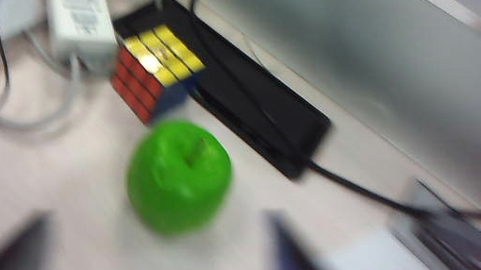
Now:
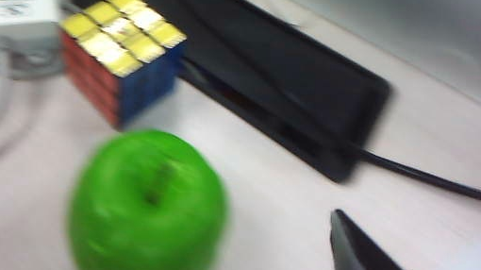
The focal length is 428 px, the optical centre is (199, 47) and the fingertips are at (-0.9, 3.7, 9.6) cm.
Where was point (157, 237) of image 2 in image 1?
[193, 183]
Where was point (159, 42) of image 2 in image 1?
[189, 68]
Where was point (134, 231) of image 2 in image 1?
[179, 177]
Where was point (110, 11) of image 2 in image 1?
[156, 40]
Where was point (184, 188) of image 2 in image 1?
[209, 157]
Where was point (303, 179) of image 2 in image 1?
[268, 174]
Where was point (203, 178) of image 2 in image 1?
[220, 154]
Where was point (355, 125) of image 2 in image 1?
[305, 143]
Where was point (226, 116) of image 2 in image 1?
[219, 125]
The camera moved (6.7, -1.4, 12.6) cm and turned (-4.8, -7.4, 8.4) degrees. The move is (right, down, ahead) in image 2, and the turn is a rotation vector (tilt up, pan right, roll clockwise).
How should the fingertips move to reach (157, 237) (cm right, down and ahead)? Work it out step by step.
Same point in image 1: (193, 183)
Lens distortion: small
Without the rotation = (193, 183) rotated by (4.8, 7.4, -8.4) degrees = (265, 141)
Disparity in x = 265 - 157 = 108 px
Pixels from centre = 265 - 199 = 66 px
Depth = (focal length × move right - pixels from centre × move ahead) / disparity = (428 × 6.7 - 66 × 12.6) / 108 = (2867.6 - 831.6) / 108 = 2036 / 108 = 18.9 cm
Right of the camera = (x - centre x) × depth / focal length = (157 - 199) × 18.9 / 428 = -1.9 cm
Down from the camera = (y - centre y) × depth / focal length = (237 - 47) × 18.9 / 428 = 8.4 cm
From the fingertips = (right, down, depth) - fingertips = (-1.9, 8.4, 18.9) - (-0.9, 3.7, 9.6) = (-1.0, 4.7, 9.3) cm
Between the fingers? no
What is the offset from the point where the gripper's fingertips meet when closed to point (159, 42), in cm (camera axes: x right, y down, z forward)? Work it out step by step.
Same point in image 1: (189, 68)
Lens distortion: small
Without the rotation = (189, 68) rotated by (4.8, 7.4, -8.4) degrees = (245, 29)
Disparity in x = 245 - 159 = 86 px
Pixels from centre = 245 - 199 = 46 px
Depth = (focal length × move right - pixels from centre × move ahead) / disparity = (428 × 6.7 - 46 × 12.6) / 86 = (2867.6 - 579.6) / 86 = 2288 / 86 = 26.6 cm
Right of the camera = (x - centre x) × depth / focal length = (159 - 199) × 26.6 / 428 = -2.5 cm
Down from the camera = (y - centre y) × depth / focal length = (42 - 47) × 26.6 / 428 = -0.3 cm
From the fingertips = (right, down, depth) - fingertips = (-2.5, -0.3, 26.6) - (-0.9, 3.7, 9.6) = (-1.6, -4.0, 17.0) cm
Between the fingers? no
